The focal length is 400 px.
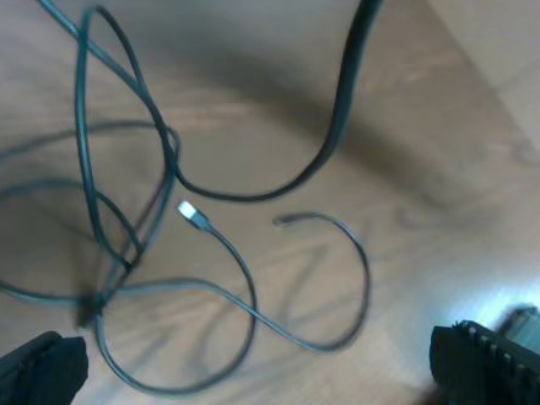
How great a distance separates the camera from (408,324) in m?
0.466

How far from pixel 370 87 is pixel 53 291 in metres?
0.529

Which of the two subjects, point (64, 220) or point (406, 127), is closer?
point (64, 220)

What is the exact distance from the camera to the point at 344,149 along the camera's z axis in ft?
1.791

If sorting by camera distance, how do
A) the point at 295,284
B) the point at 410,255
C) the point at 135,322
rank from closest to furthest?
1. the point at 135,322
2. the point at 295,284
3. the point at 410,255

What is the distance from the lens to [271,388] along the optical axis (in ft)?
1.176

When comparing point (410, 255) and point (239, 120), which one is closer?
point (239, 120)

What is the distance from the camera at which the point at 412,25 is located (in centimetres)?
80.5

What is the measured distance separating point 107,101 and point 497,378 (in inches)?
16.31

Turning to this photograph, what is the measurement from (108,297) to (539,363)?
1.038ft

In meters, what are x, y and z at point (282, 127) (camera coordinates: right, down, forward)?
(0.016, -0.095, 0.507)

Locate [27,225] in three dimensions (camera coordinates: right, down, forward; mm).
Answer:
(-200, 19, 319)

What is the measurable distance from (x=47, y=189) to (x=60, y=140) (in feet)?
0.173

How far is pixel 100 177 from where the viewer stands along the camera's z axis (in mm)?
366

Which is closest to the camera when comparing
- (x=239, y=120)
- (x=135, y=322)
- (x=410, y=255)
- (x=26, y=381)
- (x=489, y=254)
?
(x=26, y=381)

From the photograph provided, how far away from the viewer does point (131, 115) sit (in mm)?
411

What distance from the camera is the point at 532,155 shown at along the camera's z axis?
0.802m

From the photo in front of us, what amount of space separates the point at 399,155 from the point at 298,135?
17.5 cm

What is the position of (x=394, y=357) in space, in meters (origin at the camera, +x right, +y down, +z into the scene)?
(0.135, 0.169, 0.437)

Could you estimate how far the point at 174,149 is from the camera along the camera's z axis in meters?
0.418

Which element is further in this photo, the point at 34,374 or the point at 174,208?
the point at 174,208

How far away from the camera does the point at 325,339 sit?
40.7cm

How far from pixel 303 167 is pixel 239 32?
214 mm
